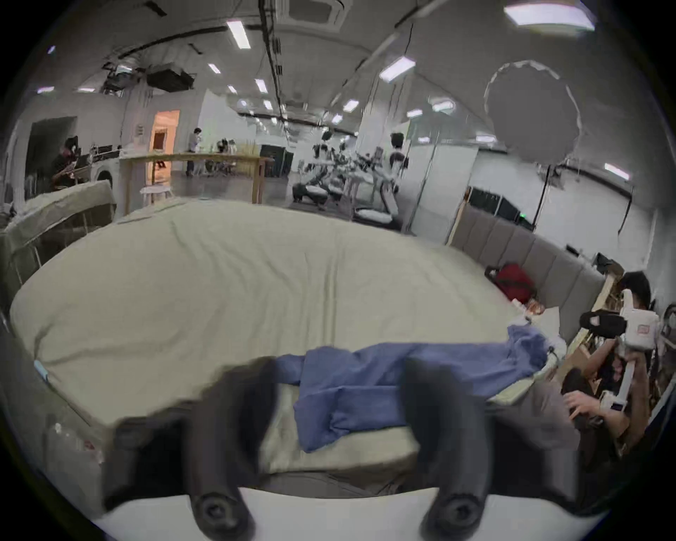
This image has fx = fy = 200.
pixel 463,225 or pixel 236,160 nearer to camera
pixel 463,225

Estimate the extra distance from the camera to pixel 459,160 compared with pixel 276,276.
1.97 meters

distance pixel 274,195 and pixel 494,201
4.86 meters

